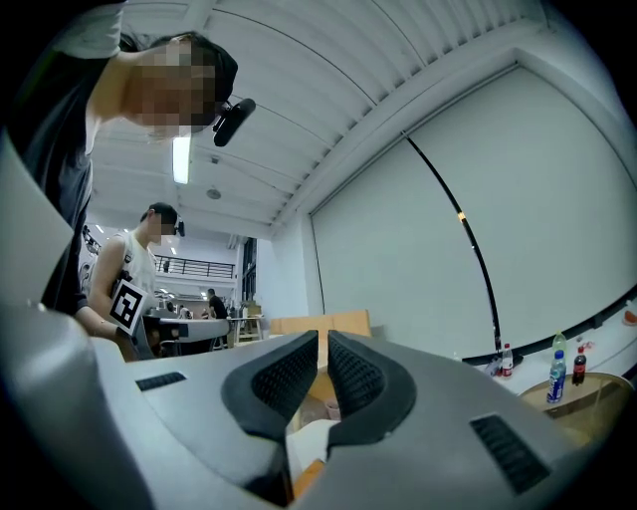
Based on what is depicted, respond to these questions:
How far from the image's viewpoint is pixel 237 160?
1.624 metres

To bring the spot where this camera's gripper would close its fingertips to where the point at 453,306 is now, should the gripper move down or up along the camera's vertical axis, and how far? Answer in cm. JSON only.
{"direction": "down", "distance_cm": 30.4}

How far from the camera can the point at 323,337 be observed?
4.809ft

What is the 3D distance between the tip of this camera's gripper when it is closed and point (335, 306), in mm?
1767

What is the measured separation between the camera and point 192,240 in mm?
6144

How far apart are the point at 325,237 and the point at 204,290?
25.315 ft

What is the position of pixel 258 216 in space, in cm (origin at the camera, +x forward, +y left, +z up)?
(278.4, 123.6, 77.9)

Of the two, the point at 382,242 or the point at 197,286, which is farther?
the point at 197,286

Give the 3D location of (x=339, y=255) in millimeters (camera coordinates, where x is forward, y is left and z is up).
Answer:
(1819, -228, 9)

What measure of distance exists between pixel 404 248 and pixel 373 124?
132.9cm

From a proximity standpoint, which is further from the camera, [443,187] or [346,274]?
[346,274]

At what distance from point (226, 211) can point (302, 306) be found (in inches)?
86.25

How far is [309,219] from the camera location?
238.4 centimetres

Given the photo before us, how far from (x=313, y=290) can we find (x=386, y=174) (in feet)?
5.337

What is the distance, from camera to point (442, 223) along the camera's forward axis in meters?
0.965

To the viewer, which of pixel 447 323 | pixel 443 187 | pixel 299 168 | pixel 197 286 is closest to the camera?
pixel 447 323

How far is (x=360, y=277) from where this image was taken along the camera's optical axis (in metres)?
1.539

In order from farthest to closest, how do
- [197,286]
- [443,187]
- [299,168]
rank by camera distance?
[197,286], [299,168], [443,187]

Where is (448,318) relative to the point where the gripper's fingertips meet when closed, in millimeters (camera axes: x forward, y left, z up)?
(747, -929, -397)

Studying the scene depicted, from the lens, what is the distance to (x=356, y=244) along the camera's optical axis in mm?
1631

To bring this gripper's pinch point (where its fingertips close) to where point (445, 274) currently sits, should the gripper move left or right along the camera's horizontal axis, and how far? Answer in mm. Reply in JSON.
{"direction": "right", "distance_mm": 919}

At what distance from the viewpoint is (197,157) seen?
4.616 ft

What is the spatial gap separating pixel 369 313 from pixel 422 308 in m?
0.517

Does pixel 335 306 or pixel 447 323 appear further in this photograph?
pixel 335 306

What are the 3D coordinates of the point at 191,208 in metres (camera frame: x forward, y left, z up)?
(2.169, 2.350, 0.863)

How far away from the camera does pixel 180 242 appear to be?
5.777m

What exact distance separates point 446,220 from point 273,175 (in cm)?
214.2
